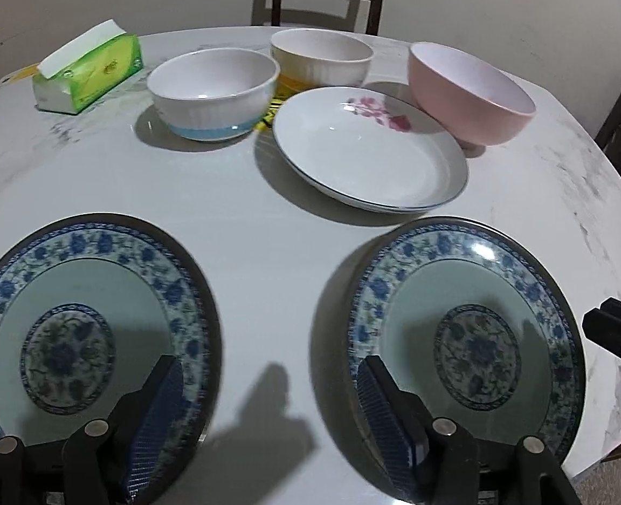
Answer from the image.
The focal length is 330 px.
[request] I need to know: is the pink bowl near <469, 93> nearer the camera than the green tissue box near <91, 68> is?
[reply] Yes
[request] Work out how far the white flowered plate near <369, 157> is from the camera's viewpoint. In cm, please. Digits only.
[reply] 29.3
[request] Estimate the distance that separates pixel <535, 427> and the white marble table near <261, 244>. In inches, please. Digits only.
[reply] 9.0
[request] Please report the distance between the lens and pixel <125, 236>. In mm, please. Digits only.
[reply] 193
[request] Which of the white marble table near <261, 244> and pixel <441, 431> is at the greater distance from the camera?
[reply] white marble table near <261, 244>
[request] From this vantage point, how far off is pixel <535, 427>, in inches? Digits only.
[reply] 6.3
